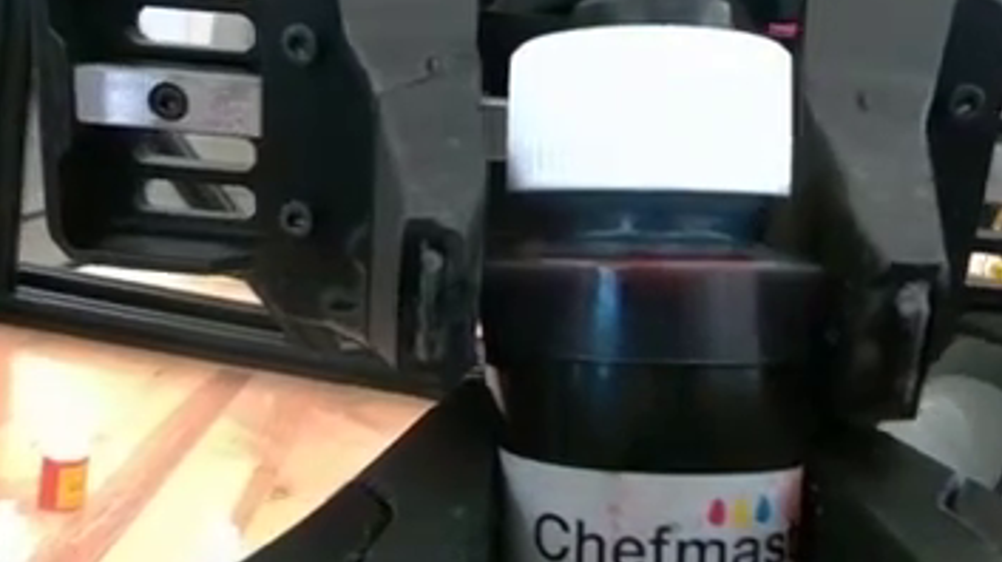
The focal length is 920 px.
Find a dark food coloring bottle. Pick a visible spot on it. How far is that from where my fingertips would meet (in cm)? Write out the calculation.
Where the fingertips would meet: pixel (625, 399), depth ≈ 10.9 cm
Dark food coloring bottle: pixel (654, 322), depth ≈ 7.5 cm
Forward = object depth − fingertip depth = 7.5 − 10.9 = -3.4 cm
Right of the fingertips ≈ -0.1 cm
Down from the fingertips ≈ -1.2 cm
Straight-line distance = √(forward² + right² + down²) = √((-3.4)² + (-0.1)² + (-1.2)²) = 3.6 cm
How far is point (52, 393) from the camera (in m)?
0.513
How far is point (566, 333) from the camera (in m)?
0.077
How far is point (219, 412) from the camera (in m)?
0.529
